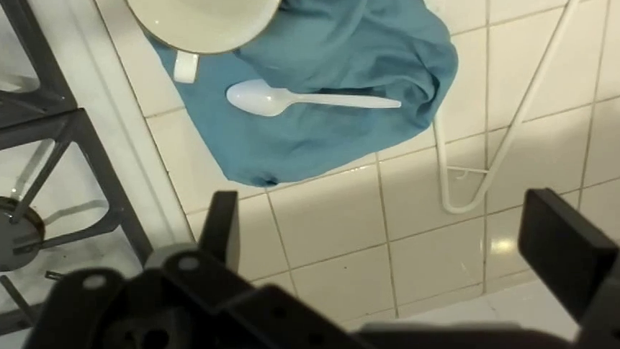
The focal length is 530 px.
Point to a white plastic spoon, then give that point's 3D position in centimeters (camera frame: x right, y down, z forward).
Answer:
(261, 97), at (-3.9, -6.2, 42.0)

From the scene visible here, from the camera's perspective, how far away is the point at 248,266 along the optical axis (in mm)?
564

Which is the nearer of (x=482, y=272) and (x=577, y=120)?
(x=577, y=120)

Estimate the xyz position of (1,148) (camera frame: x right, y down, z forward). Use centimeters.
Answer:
(-25.7, -2.2, 42.8)

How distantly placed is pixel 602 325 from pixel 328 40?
1.003 feet

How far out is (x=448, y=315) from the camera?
26.42 inches

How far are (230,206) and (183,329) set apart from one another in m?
0.04

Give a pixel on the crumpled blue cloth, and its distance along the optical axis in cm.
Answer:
(309, 147), 43.5 cm

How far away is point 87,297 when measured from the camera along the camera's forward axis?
101 mm

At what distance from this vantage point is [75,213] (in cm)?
50.7

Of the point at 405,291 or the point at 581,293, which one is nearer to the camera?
the point at 581,293

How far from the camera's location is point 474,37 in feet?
1.50

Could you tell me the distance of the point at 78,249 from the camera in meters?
0.52

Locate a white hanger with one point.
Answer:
[528, 90]

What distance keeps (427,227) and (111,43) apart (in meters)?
0.37

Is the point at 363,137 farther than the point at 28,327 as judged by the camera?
No

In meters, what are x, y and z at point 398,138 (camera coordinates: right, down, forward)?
(0.074, -0.030, 0.450)

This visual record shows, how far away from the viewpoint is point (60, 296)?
10.2 cm

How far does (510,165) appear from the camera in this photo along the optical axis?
554 millimetres

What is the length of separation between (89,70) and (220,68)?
107 mm
